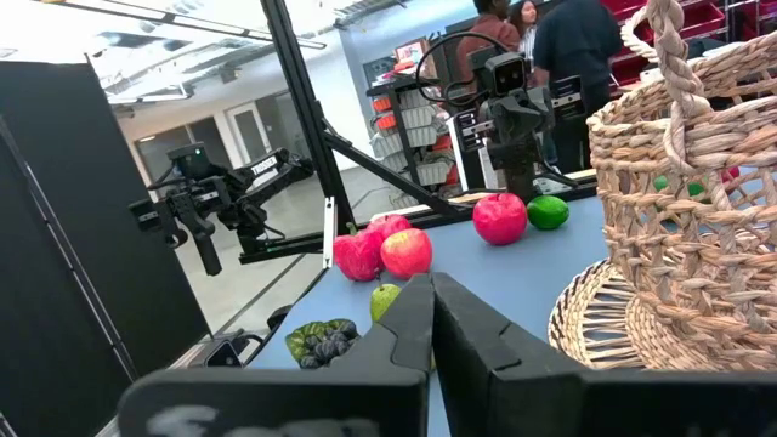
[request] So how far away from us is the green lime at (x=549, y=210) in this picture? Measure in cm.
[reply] 57.3 centimetres
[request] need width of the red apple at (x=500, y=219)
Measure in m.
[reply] 0.076 metres
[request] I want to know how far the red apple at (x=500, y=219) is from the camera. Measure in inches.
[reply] 21.7 inches
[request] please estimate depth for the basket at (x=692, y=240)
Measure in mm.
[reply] 197 millimetres
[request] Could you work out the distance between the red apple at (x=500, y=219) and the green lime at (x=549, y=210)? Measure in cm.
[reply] 8.2 centimetres
